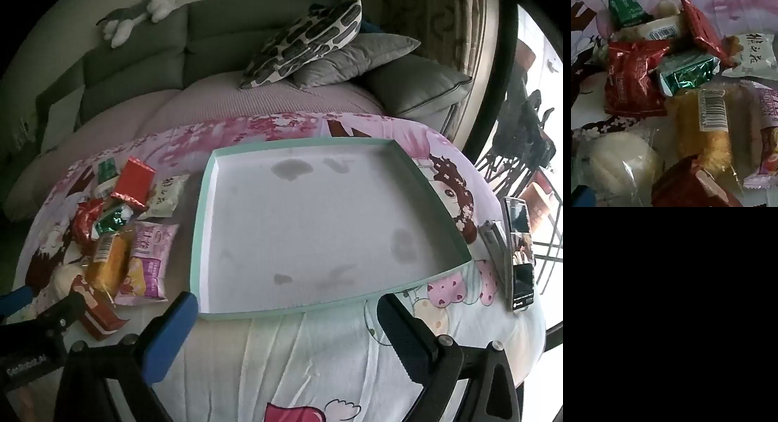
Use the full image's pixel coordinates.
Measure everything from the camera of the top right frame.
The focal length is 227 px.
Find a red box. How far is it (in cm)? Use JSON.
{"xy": [702, 201], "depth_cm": 14.5}
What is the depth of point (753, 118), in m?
0.194
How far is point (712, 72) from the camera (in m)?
0.222
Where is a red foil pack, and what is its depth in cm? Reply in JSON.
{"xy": [633, 83], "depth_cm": 20.9}
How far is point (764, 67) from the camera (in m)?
0.239
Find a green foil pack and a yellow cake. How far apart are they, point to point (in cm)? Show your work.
Green foil pack: pixel (688, 76), depth ≈ 21.5 cm
Yellow cake: pixel (706, 128), depth ≈ 17.6 cm
Gap across the image ≈ 5.1 cm
Depth gap = 21.5 - 17.6 = 3.9 cm
Distance = sqrt(gap across the image^2 + depth gap^2) = sqrt(5.1^2 + 3.9^2) = 6.4 cm
